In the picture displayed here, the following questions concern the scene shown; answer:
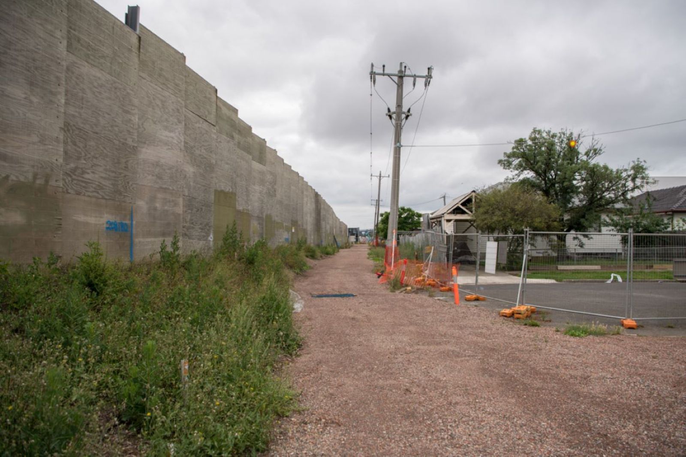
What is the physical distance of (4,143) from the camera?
22.3 feet

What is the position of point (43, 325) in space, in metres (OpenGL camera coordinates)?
(-3.13, -1.01, -4.44)

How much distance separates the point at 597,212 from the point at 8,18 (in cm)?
2842

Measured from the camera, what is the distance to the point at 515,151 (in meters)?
26.6

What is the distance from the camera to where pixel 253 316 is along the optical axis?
21.9 feet

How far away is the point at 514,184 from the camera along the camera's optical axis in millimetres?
25188

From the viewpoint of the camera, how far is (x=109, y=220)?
30.7 ft

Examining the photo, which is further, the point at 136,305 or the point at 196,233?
the point at 196,233

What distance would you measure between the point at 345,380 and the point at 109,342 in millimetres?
2725

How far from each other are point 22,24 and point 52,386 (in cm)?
701

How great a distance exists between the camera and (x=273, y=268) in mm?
13500

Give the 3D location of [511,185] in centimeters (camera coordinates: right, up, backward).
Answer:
(959, 243, -2423)

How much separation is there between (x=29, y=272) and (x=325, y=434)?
17.7 ft

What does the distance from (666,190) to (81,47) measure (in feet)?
144

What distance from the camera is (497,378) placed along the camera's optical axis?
541cm

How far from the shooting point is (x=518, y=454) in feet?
11.6

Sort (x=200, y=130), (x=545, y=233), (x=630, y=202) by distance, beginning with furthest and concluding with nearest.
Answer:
(x=630, y=202) → (x=200, y=130) → (x=545, y=233)

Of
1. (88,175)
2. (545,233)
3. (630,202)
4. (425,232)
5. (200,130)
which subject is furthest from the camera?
(630,202)

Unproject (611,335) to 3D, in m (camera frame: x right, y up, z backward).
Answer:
(5.05, -2.02, -8.00)

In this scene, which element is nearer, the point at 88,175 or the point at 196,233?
the point at 88,175

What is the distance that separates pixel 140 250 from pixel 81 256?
7.77 ft

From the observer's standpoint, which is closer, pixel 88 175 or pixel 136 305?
pixel 136 305

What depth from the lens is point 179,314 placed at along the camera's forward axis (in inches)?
237
